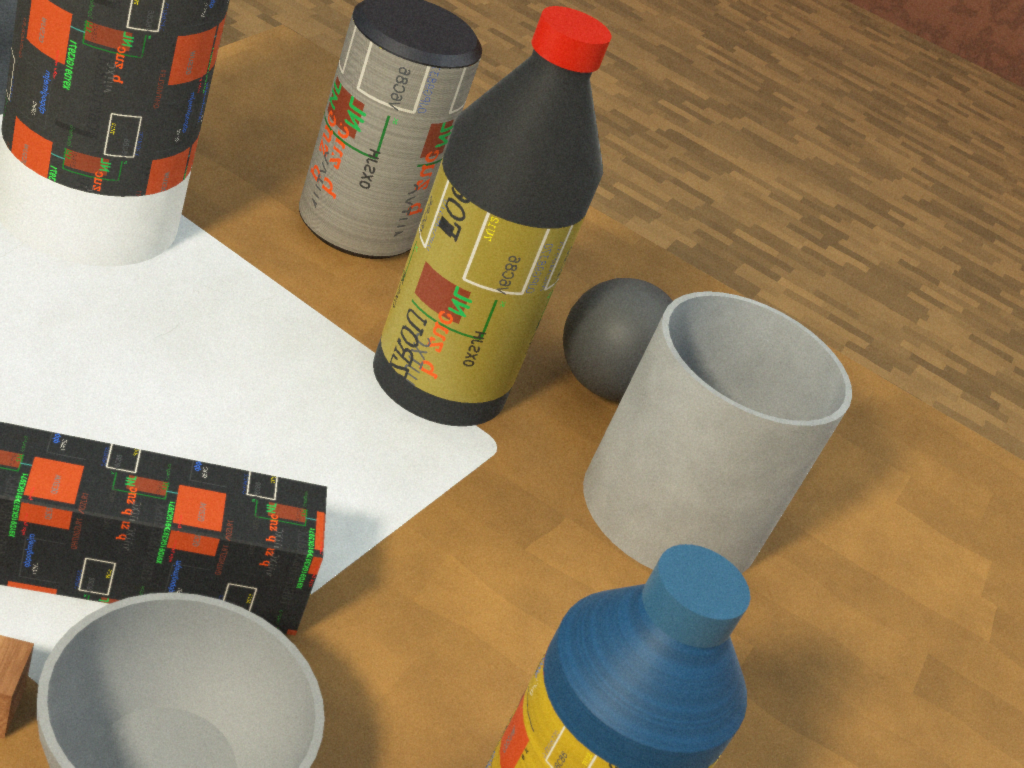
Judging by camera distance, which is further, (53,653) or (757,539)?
(757,539)

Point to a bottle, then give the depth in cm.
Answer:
[638, 674], 42.9 cm

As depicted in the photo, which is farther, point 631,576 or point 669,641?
point 631,576

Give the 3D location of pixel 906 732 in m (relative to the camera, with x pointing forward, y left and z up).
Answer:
(0.608, -0.168, -0.148)

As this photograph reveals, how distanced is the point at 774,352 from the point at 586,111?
14.9 cm

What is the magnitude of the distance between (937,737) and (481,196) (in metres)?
0.302

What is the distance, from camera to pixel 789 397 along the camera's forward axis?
2.156 ft

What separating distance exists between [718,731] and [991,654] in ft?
0.921

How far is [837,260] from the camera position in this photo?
266.8 cm

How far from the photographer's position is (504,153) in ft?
1.916

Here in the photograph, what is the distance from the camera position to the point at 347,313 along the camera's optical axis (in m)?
0.706

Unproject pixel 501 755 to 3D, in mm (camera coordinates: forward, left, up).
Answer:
(479, 4, -125)

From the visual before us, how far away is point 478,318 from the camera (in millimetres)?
626

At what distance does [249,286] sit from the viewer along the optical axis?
0.696 m

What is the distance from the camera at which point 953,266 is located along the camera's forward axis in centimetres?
281.1

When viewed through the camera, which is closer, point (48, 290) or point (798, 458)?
point (798, 458)

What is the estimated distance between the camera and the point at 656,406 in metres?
0.604

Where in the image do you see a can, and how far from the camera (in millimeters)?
[387, 125], 695 millimeters

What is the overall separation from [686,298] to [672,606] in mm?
235
